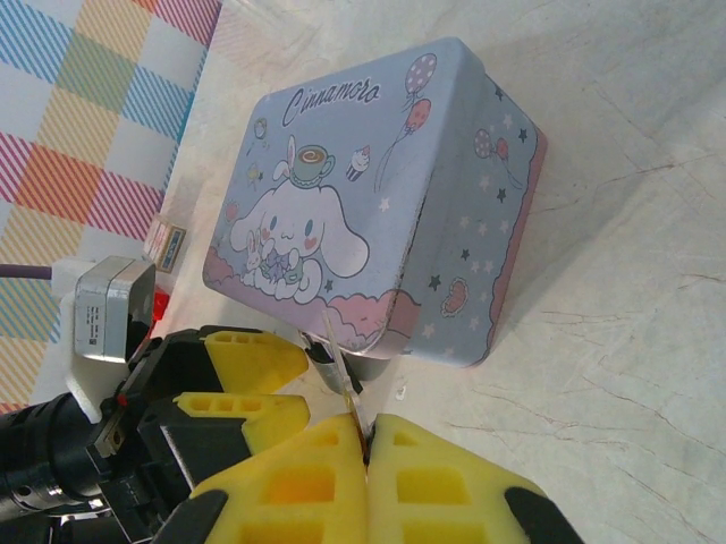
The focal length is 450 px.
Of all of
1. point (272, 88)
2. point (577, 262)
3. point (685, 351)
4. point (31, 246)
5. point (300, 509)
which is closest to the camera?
point (300, 509)

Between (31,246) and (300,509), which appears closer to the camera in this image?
(300,509)

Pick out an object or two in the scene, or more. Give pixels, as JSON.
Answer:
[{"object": "key", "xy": [348, 389]}]

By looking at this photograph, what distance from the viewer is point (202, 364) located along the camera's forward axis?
27.0 cm

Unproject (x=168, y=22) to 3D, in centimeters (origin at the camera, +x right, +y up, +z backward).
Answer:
(-30.4, 40.5, -71.0)

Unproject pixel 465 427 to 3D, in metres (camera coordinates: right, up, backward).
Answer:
(0.050, -0.072, -0.207)

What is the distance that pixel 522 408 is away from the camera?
190mm

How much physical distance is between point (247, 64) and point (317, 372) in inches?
16.42

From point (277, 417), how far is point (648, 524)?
0.150 meters

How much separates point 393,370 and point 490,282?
0.262ft

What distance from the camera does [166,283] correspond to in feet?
1.781

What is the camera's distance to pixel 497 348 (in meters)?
0.206

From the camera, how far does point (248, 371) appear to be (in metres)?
0.276

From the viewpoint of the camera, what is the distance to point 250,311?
1.250 ft

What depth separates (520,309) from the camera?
0.203 meters

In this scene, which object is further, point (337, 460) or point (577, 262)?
point (577, 262)

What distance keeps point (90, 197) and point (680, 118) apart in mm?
704

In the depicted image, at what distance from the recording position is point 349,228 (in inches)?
7.35
